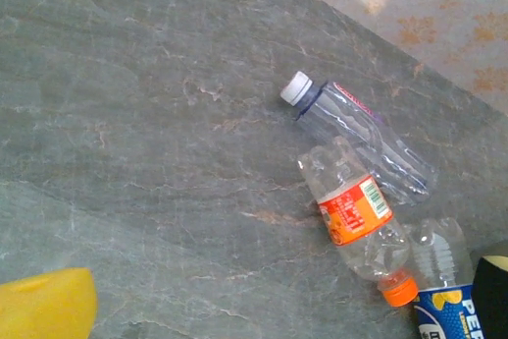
How far is the blue-labelled plastic bottle near (451, 325) from the end of the gripper fingers? Measure in m. Answer in a sentence.
That's about 0.303 m.
Test item: indicate whether the orange-labelled bottle near (355, 210) is located left or right of the gripper. Tell me briefly.
My answer: right.
Advance the TCP 0.09 m along its approach direction: would it remain short of the orange-labelled bottle near (355, 210)? Answer yes or no.
Yes.
